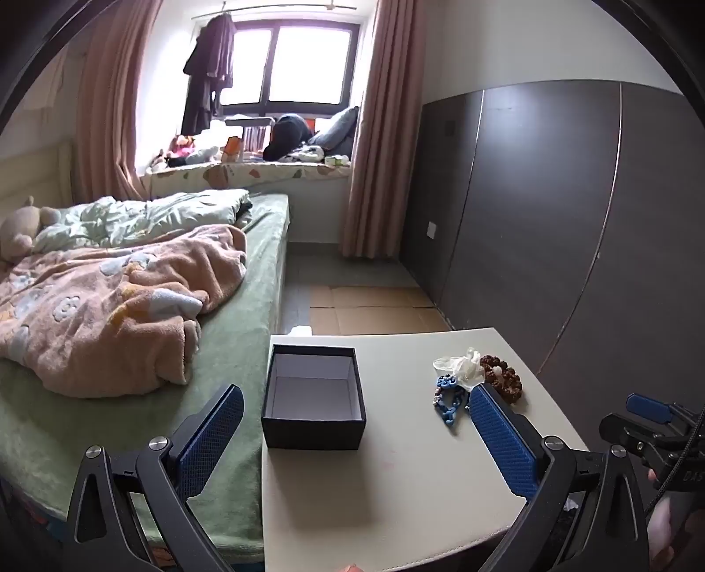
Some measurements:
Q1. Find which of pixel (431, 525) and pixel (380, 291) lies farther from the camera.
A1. Pixel (380, 291).

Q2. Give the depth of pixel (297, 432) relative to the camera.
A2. 245 millimetres.

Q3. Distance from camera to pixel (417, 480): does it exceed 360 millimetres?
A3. No.

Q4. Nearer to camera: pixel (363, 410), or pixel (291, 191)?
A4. Pixel (363, 410).

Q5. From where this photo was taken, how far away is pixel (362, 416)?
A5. 253 millimetres.

